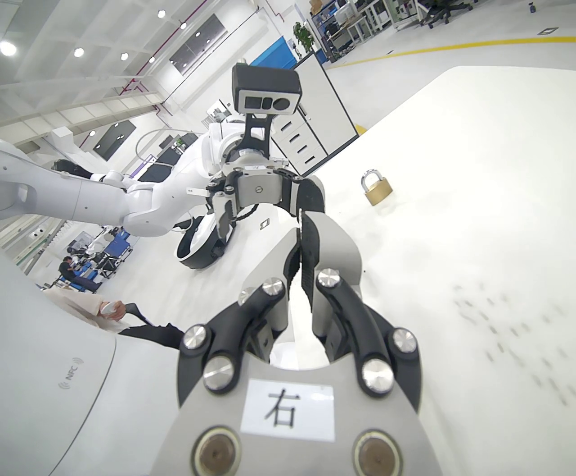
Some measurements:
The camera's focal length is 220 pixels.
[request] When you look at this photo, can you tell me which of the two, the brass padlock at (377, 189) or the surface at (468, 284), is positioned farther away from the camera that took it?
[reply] The brass padlock at (377, 189) is more distant.
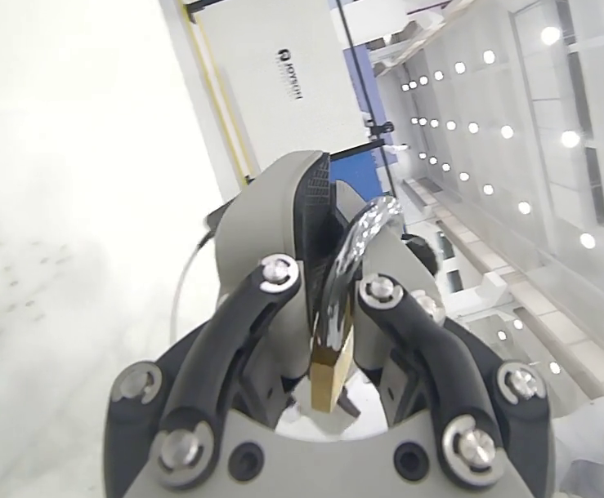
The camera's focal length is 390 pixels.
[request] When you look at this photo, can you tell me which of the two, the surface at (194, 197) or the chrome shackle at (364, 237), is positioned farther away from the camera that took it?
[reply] The surface at (194, 197) is more distant.
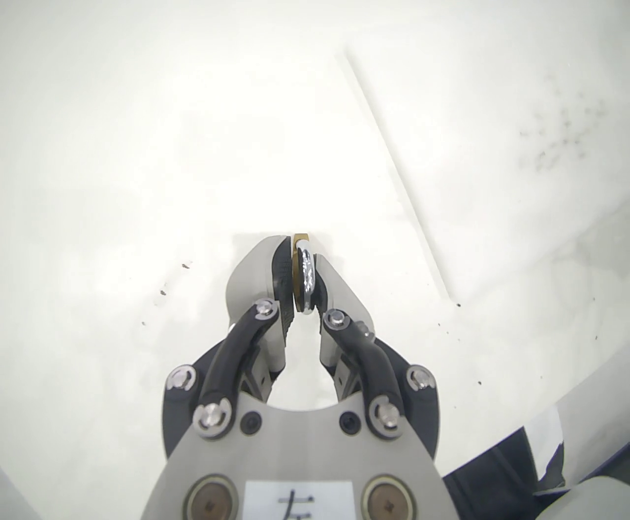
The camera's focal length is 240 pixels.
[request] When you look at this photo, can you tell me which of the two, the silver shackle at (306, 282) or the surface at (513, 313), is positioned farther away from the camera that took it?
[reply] The surface at (513, 313) is more distant.
